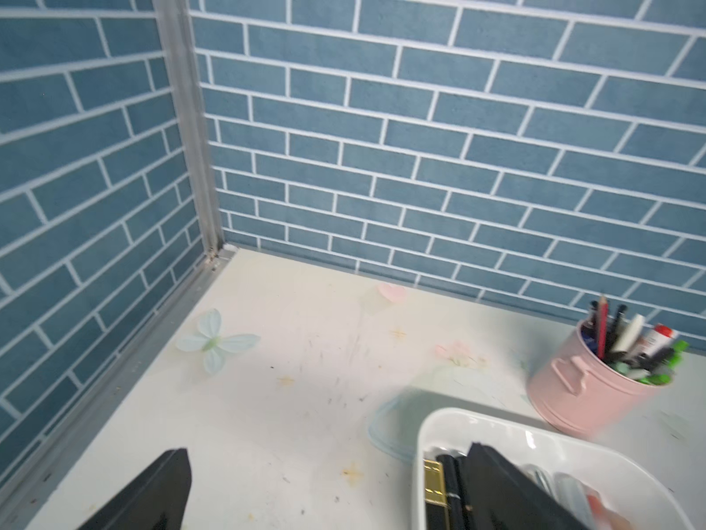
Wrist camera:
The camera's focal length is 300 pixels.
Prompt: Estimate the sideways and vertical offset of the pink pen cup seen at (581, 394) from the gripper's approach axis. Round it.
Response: right 30 centimeters, down 18 centimeters

